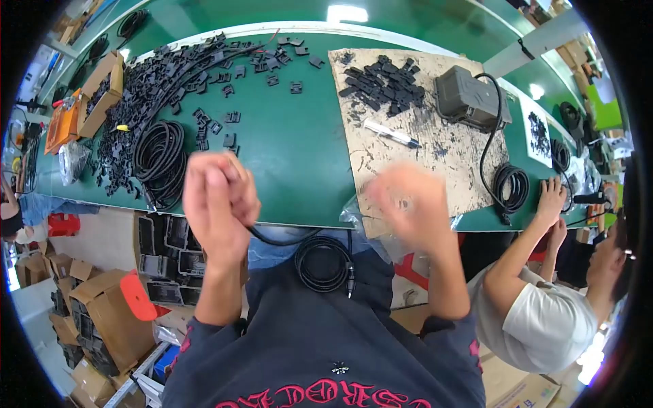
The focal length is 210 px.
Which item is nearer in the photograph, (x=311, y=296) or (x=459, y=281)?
(x=459, y=281)

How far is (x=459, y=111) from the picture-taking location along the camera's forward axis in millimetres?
304

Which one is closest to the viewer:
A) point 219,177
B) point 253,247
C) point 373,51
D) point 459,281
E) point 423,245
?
point 219,177

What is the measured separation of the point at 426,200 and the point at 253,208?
0.182m

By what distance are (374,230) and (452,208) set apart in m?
0.177

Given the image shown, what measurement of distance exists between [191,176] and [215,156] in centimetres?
3.0

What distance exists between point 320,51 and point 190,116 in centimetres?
29.5

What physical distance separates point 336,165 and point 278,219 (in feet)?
0.448

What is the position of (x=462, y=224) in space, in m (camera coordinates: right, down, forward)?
(0.296, 0.042, 0.366)

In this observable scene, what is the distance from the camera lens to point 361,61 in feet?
1.132

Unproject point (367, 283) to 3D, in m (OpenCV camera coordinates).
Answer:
(0.105, 0.184, 0.454)

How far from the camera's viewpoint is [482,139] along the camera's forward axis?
0.362 meters

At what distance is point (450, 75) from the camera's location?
29.0cm

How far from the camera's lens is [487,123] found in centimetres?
32.8

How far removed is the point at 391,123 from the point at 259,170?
254 mm

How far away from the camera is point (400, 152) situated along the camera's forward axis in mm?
356

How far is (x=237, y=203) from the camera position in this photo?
19.2 cm

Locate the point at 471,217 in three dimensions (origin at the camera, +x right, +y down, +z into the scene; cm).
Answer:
(31.8, 2.7, 36.3)

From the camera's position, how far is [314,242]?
1.563ft

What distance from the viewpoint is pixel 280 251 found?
0.491 m

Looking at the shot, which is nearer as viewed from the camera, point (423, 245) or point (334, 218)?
point (423, 245)

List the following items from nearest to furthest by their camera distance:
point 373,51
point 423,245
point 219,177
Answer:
point 219,177 < point 423,245 < point 373,51

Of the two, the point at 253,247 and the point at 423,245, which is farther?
the point at 253,247
